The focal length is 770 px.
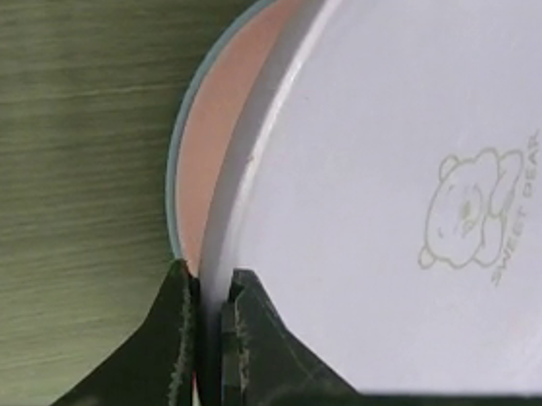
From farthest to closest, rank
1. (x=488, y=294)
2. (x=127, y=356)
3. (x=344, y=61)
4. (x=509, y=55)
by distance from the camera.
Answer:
1. (x=488, y=294)
2. (x=509, y=55)
3. (x=344, y=61)
4. (x=127, y=356)

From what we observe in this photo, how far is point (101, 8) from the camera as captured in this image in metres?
0.315

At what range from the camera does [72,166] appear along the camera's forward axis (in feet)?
1.025

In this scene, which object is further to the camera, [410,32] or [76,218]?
[76,218]

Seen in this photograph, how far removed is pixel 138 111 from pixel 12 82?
5.3 cm

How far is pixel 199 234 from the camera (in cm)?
30.0

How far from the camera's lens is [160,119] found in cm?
32.5

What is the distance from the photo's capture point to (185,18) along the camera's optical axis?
32.8 cm

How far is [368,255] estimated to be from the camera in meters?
0.184

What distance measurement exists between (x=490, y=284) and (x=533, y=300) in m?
0.022

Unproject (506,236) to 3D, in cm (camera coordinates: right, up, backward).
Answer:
(6.6, -0.9, -21.8)

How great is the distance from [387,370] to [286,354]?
0.357ft

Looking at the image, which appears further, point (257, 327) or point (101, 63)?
point (101, 63)

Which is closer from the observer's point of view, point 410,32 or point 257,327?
point 257,327

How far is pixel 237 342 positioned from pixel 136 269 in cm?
22.8

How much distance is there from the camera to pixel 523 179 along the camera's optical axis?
0.215 meters

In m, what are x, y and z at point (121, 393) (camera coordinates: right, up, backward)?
(-0.016, -0.021, -0.083)

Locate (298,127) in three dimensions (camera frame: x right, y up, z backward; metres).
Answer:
(0.005, 0.015, -0.153)

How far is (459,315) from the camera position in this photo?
0.707 ft

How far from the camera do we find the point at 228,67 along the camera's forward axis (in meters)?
0.304

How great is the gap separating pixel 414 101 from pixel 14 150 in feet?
0.613

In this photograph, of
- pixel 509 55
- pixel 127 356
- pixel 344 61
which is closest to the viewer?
pixel 127 356

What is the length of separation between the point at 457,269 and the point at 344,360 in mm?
45
